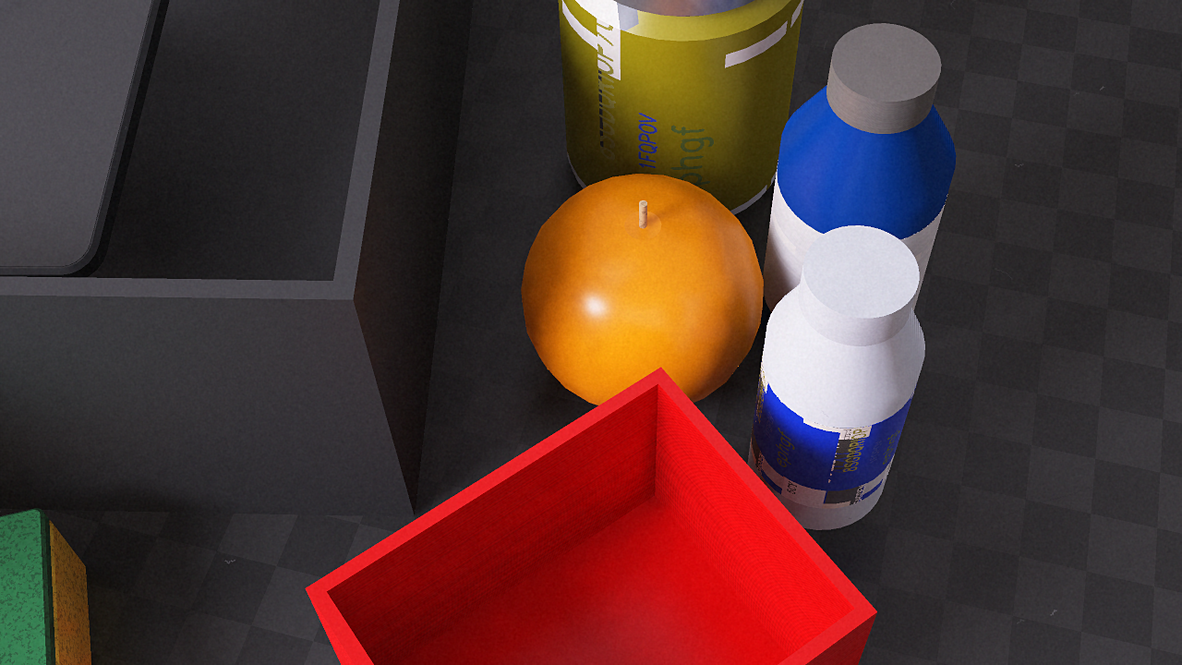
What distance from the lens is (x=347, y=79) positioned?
0.554m

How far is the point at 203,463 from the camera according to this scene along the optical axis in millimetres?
424

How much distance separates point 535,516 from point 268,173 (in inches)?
7.73

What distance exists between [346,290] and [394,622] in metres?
0.104

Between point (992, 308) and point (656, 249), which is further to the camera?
point (992, 308)

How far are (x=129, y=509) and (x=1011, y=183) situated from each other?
330 millimetres

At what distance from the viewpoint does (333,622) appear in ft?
1.168

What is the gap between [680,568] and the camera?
435mm

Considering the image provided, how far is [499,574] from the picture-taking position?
41.9cm

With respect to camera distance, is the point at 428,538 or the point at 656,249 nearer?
the point at 428,538

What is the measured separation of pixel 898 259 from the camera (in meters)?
0.369

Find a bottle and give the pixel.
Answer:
(838, 377)

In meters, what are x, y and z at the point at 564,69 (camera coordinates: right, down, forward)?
(-0.009, -0.090, 0.481)

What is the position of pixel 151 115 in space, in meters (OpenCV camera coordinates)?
(-0.170, -0.084, 0.545)

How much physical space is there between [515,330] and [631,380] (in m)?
0.076

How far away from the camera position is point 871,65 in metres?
0.389

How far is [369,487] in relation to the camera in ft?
1.423

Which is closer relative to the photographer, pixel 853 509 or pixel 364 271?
pixel 364 271
